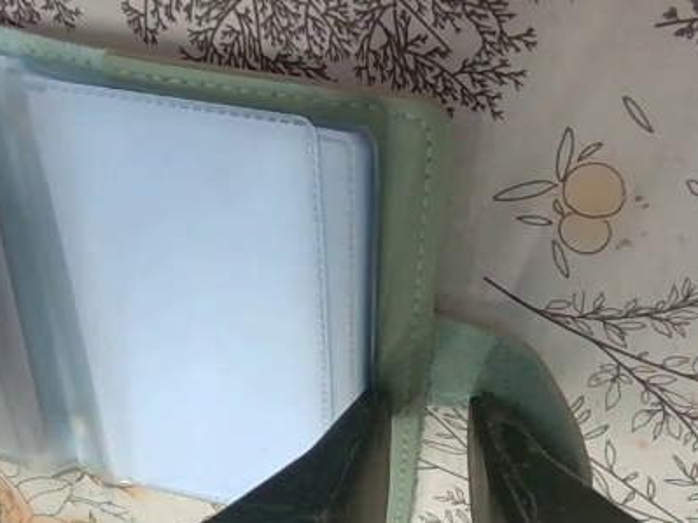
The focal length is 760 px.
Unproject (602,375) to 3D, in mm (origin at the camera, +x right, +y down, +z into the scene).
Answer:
(47, 21, 136)

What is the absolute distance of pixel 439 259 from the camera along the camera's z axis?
0.136 metres

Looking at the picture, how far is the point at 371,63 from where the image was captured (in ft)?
0.406

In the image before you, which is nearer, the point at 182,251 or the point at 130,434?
the point at 182,251

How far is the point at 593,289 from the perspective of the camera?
5.07 inches

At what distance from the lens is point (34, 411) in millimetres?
185

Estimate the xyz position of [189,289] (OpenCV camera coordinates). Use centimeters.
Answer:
(-3.1, 0.6, 15.2)

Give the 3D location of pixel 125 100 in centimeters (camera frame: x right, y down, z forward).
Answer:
(-3.8, -2.7, 13.7)

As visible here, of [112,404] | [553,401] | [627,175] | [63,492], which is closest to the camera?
[627,175]

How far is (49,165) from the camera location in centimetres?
14.9

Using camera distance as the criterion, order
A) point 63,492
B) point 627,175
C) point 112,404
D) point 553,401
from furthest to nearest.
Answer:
point 63,492, point 112,404, point 553,401, point 627,175

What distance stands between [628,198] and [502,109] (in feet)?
0.082

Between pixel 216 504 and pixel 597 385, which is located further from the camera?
pixel 216 504

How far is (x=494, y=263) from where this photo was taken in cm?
13.3

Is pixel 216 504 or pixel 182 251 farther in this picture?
pixel 216 504

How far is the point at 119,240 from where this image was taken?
152 mm

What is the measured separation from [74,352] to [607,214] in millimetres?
116

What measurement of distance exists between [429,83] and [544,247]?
0.111ft

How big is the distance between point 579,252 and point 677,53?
0.035 meters

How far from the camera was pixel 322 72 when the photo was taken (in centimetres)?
12.7

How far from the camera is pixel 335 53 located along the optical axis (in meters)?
0.125

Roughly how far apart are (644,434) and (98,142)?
11.5 centimetres

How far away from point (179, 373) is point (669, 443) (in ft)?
0.332
